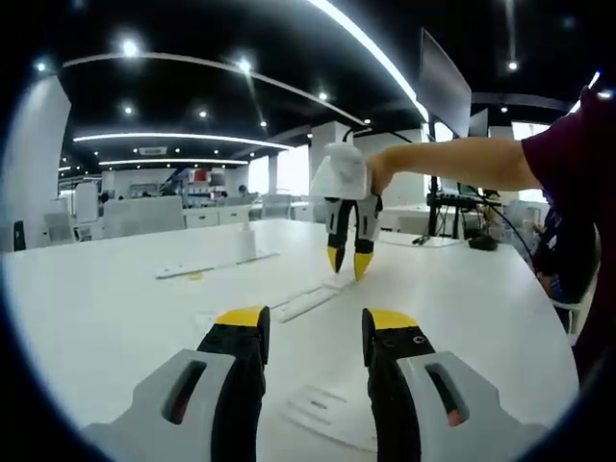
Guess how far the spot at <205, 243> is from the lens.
60.8 cm.
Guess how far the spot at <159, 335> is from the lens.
16.5 cm.
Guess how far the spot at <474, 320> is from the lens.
17.5 cm.
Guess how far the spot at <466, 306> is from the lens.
21.1 cm.
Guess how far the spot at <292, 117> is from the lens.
453.4 cm.
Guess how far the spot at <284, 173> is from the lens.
601.0 cm.
